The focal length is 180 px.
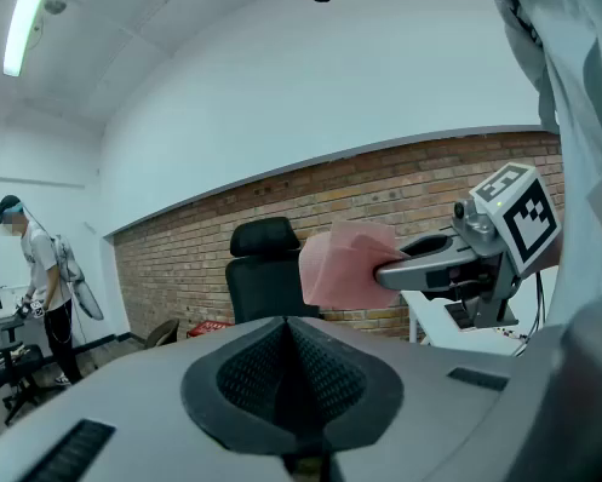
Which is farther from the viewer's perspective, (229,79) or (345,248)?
(229,79)

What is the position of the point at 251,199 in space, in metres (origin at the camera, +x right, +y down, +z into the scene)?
(-0.307, -0.259, 1.084)

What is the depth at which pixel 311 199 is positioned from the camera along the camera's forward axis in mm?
974

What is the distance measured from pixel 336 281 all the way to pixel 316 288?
0.93 inches

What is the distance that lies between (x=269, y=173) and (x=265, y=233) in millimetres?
320

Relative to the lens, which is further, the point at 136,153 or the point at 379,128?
the point at 136,153

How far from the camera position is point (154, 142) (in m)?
1.162

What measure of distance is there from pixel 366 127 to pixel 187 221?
1.362 metres

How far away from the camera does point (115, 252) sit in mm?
1802

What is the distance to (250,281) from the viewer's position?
95.1 cm

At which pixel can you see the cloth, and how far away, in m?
[344,265], 0.192 m

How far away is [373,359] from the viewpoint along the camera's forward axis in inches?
2.60

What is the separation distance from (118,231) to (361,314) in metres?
2.635

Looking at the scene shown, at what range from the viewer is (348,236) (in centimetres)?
18.7

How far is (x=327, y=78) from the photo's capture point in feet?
2.378

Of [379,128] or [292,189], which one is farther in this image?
[292,189]

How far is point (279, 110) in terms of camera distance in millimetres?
820

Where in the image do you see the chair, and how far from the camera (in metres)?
[267,274], 0.951 metres

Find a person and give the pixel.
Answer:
(41, 283)

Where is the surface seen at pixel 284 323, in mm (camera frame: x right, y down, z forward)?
(-9, 49, 103)
